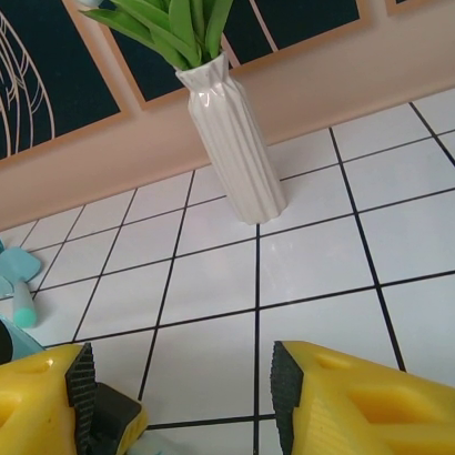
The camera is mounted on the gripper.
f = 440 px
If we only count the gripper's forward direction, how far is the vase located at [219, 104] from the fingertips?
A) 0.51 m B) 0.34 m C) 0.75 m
B
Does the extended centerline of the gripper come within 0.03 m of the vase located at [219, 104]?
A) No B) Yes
A
